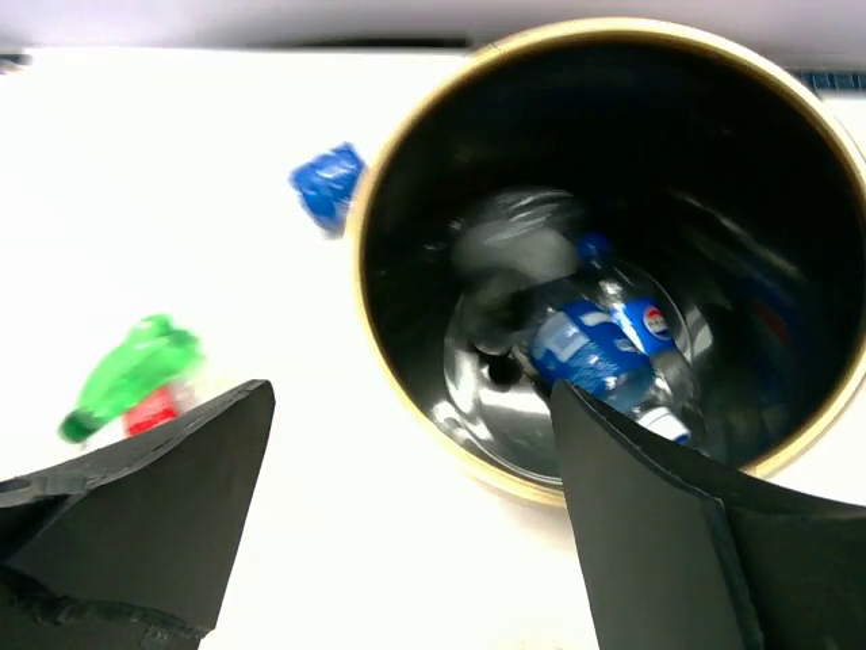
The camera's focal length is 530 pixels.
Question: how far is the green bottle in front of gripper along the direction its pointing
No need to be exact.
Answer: about 21 cm

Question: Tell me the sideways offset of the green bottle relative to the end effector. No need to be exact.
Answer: left: 25 cm

